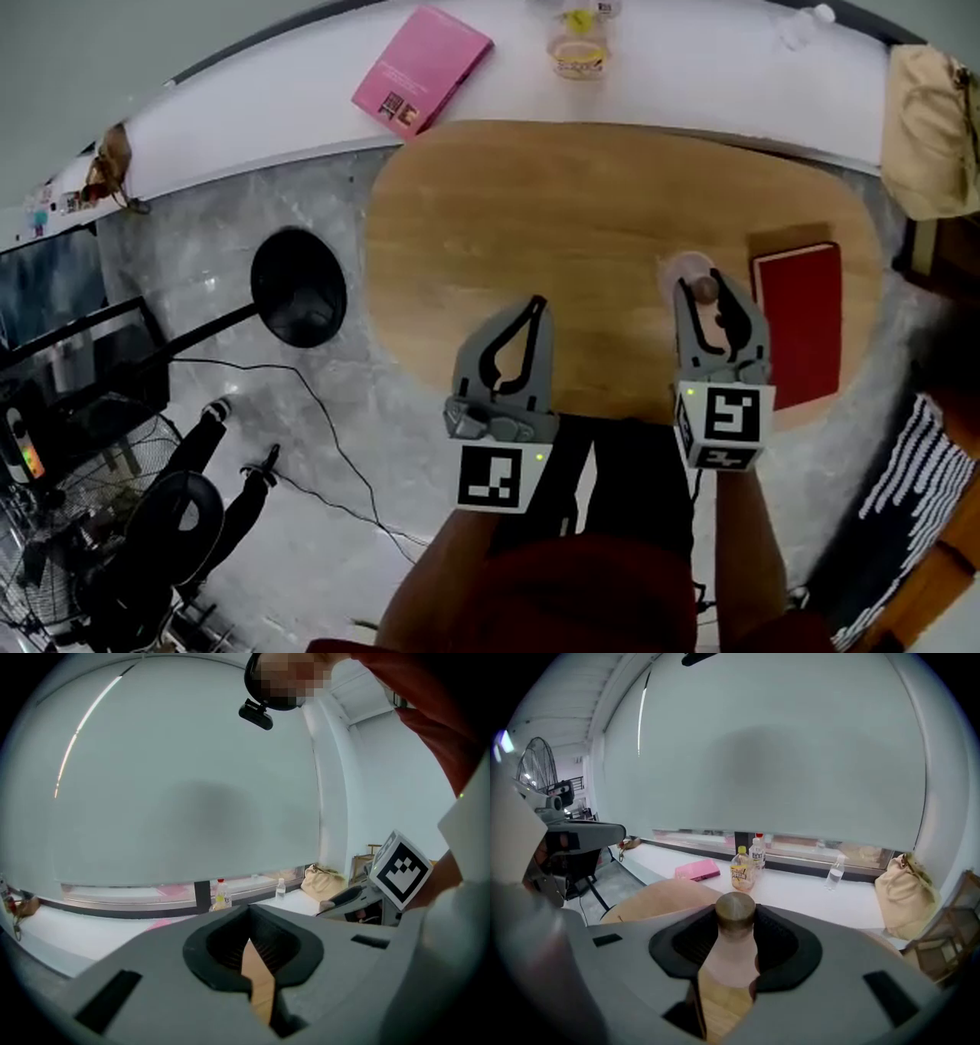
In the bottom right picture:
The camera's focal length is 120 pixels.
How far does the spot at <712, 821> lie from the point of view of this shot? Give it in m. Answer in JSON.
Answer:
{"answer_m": 0.578}
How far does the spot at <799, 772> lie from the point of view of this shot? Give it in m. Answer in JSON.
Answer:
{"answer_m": 0.351}
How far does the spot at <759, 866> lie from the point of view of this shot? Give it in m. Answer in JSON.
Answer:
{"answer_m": 0.525}
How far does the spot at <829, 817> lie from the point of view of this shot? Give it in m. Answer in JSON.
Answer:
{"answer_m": 0.368}
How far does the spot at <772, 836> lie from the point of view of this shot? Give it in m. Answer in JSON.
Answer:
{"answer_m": 0.756}
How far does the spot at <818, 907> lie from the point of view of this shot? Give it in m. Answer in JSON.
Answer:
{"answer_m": 0.376}
